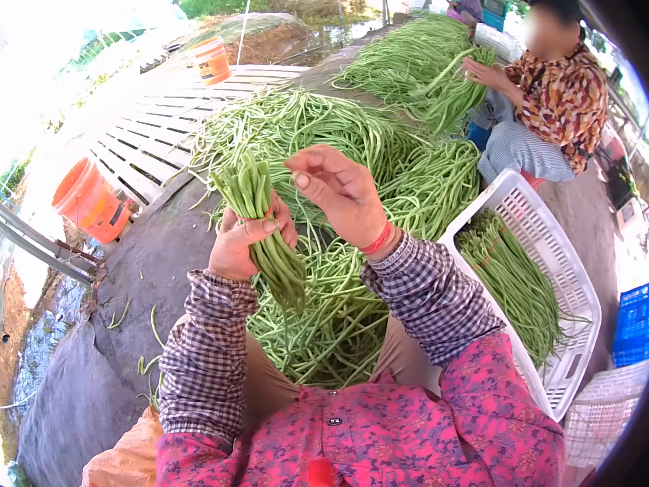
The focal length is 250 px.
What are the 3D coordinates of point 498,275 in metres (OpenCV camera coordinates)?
(0.480, 0.086, 0.556)

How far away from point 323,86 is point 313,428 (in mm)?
1579

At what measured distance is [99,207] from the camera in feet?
2.54

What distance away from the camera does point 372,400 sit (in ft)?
0.85

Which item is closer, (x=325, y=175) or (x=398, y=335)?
(x=325, y=175)

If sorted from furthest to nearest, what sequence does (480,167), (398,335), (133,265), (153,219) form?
1. (153,219)
2. (133,265)
3. (480,167)
4. (398,335)

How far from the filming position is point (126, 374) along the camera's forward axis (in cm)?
59.9

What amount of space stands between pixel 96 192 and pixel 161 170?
41.6cm

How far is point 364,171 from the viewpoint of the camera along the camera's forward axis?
0.753 ft

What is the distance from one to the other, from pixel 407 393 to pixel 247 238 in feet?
0.85

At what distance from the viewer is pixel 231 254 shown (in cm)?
24.7

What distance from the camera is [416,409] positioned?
0.21 meters

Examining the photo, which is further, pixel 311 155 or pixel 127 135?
pixel 127 135

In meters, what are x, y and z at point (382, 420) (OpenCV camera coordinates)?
(0.069, 0.191, 0.217)

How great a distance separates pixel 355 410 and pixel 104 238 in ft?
4.12

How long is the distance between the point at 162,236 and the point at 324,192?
88.4cm

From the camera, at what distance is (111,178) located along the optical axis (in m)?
1.19

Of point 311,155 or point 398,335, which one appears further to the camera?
point 398,335

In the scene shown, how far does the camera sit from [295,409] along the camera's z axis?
0.28 metres

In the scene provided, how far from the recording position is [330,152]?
22.3 centimetres

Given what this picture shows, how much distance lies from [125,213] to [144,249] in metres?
0.30

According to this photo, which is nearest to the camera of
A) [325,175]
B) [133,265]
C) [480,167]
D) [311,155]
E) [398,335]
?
[311,155]

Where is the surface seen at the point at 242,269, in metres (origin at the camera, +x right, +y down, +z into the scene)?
(-0.096, 0.032, 0.283)
